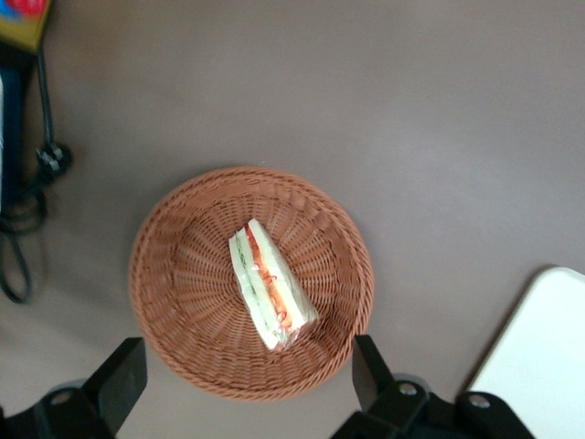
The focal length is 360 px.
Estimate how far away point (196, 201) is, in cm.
43.1
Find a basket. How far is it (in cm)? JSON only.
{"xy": [187, 304], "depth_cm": 47.3}
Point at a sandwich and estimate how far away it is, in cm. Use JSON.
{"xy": [281, 310], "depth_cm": 36.0}
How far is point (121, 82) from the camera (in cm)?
44.2
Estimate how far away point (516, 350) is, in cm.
47.6
